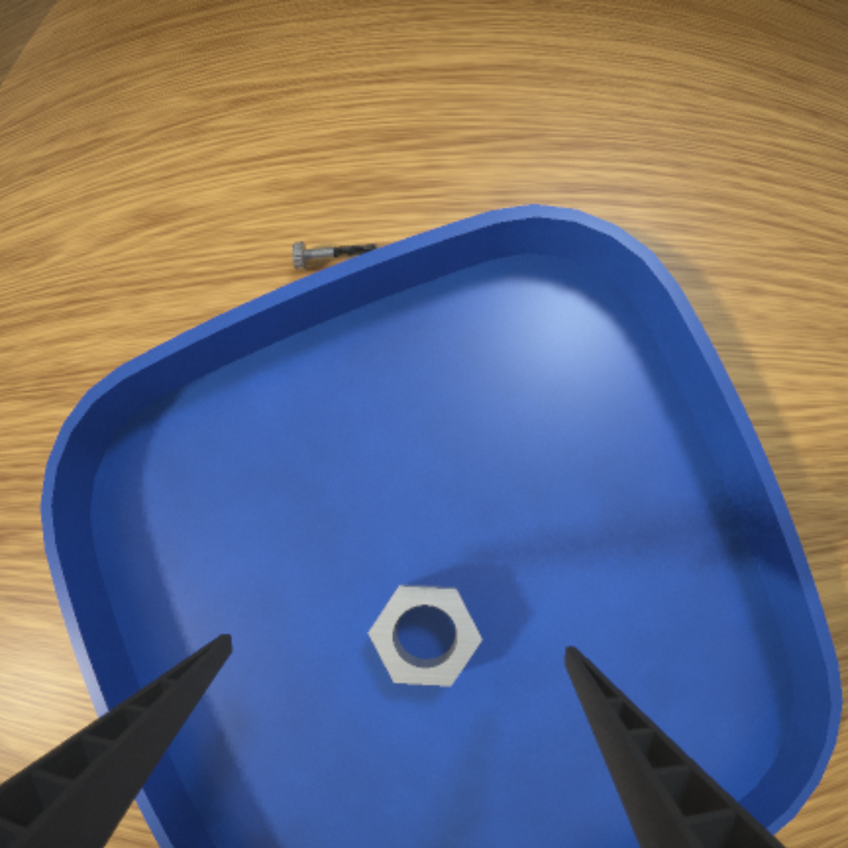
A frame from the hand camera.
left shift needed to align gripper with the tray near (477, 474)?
No
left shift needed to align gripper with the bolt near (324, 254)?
Yes
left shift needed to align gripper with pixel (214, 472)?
Yes
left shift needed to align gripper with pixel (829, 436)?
No
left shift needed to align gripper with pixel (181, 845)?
Yes
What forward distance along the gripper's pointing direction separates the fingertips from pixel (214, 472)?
Approx. 7.1 cm.
